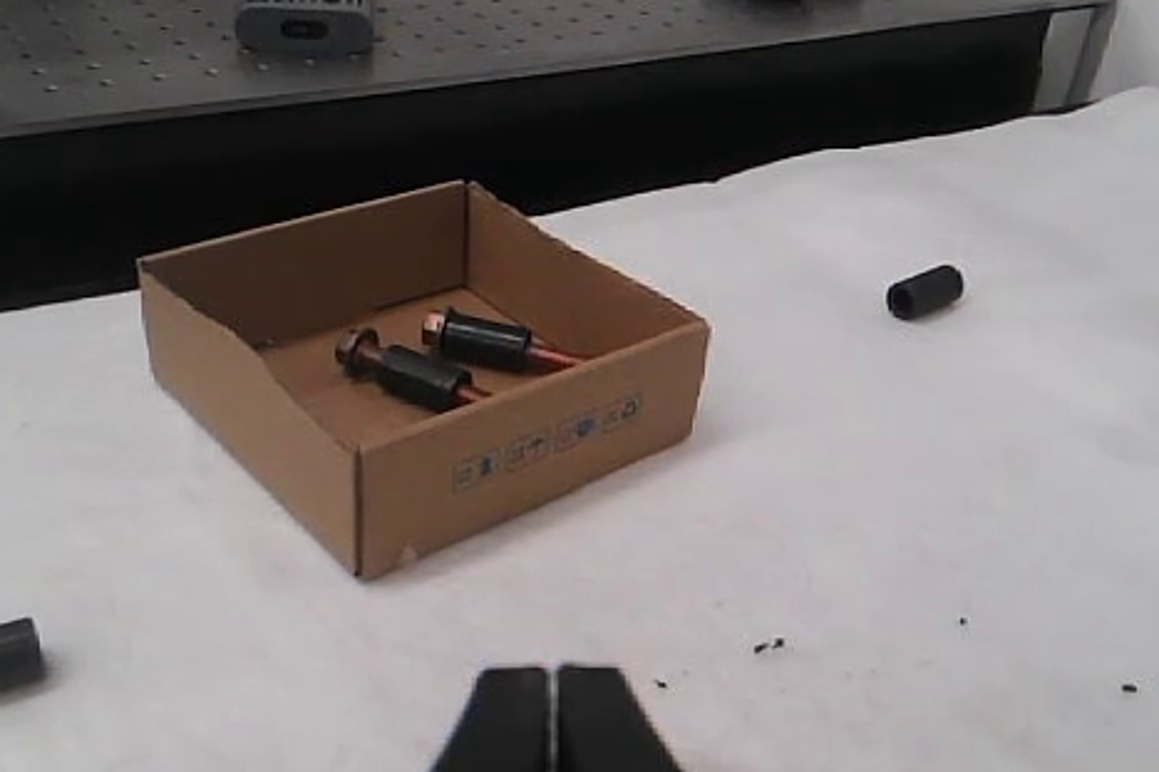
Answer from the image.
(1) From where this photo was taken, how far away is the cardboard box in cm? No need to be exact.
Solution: 37
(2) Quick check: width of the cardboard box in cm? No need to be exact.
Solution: 18
